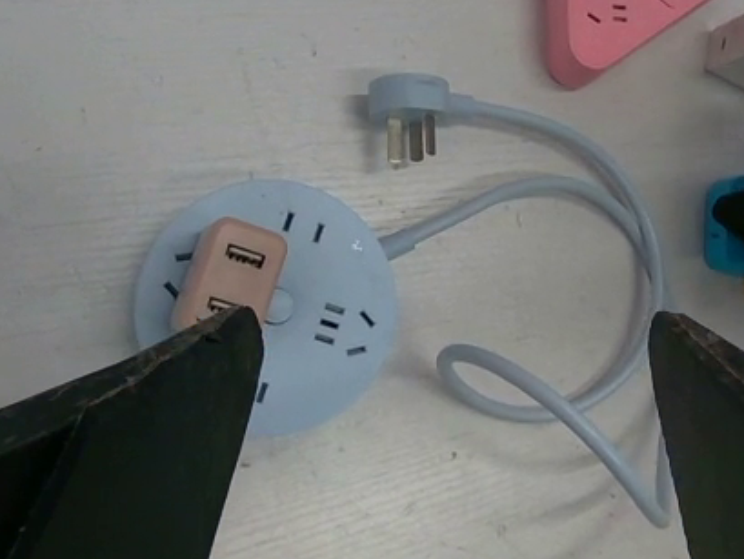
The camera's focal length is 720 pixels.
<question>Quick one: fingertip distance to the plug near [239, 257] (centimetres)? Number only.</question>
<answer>11.1</answer>
